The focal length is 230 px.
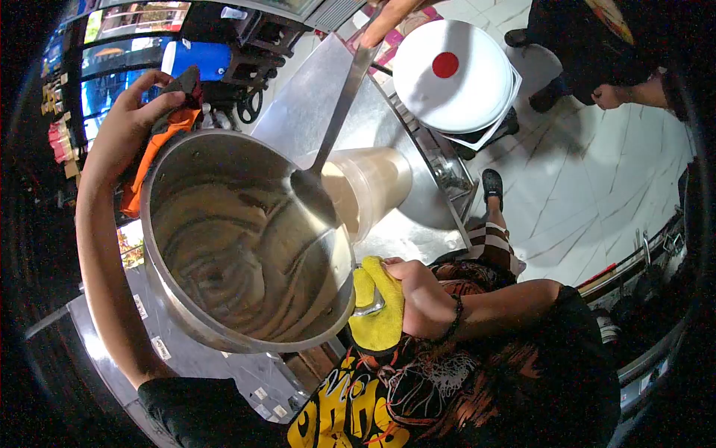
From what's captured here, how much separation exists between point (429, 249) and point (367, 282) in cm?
29.9

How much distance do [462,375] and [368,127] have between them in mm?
498

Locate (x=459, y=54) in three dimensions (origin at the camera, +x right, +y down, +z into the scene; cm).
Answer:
(20.9, -31.7, 33.3)

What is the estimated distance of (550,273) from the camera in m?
0.912

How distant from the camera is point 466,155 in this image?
1061 millimetres

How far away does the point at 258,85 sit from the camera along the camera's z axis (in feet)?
5.621

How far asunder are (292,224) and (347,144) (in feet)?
0.867

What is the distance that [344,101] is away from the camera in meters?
0.209

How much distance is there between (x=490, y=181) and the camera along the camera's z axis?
102.5 centimetres

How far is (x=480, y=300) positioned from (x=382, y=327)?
4.38 inches

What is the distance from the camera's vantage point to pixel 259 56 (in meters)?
1.497

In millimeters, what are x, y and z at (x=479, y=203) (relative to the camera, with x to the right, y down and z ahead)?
(673, -62, 1099)

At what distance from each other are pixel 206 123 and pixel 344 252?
7.118 feet

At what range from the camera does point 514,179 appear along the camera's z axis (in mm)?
959

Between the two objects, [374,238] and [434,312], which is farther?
[374,238]

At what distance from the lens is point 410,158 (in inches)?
18.70

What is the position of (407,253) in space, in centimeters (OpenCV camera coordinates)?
(13.2, 9.4, 54.9)

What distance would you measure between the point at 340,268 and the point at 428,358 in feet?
0.551

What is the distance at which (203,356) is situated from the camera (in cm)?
78.0
